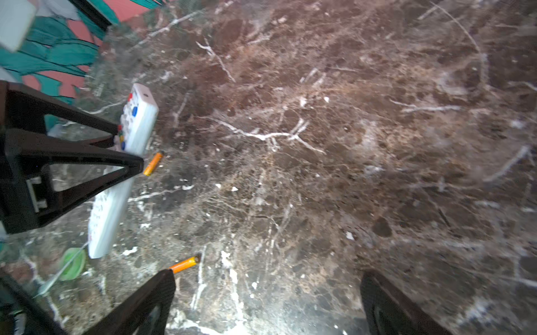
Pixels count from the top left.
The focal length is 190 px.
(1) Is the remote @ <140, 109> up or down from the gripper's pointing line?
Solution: Up.
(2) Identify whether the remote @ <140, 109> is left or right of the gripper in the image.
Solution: Left.
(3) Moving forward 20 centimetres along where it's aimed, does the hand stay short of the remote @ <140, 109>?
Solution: No.
